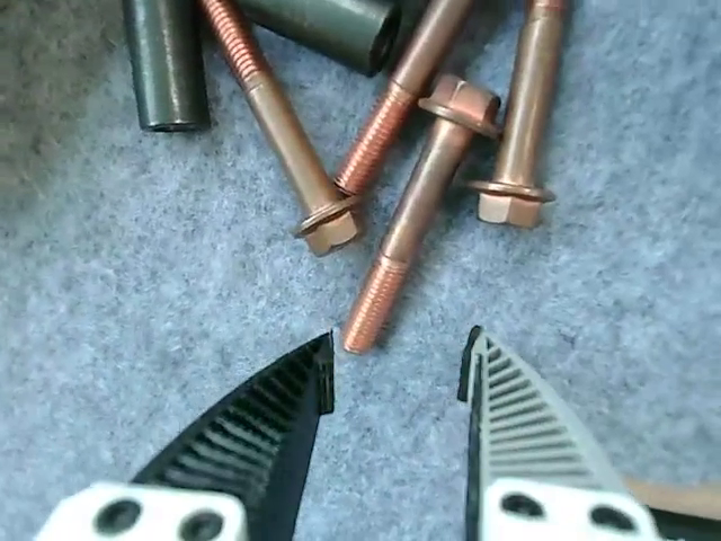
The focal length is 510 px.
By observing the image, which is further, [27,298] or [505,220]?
[27,298]

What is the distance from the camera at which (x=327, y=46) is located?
0.117 meters

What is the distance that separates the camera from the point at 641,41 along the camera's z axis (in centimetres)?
11.5

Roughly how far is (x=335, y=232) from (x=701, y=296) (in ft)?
0.292

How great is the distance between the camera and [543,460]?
0.084 metres

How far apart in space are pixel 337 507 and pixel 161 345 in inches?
2.76

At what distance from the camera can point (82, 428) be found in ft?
0.534

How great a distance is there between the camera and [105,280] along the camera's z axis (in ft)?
0.494

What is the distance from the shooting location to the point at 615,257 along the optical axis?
12.4 centimetres

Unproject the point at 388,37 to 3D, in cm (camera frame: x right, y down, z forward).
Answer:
(0.8, -5.2, 11.7)

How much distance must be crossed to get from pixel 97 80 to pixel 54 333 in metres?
0.077

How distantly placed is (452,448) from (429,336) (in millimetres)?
32

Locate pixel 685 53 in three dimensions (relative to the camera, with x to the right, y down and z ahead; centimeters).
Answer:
(7.4, -4.7, 11.4)

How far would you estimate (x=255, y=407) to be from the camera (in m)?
0.098

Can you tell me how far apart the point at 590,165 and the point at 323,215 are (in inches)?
2.53

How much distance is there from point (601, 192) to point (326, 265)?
70 mm

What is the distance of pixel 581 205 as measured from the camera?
0.403 feet

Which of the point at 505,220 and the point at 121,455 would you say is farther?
the point at 121,455

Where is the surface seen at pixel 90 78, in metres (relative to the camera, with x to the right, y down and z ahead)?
(-0.070, -0.050, 0.138)

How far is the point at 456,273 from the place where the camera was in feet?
0.429
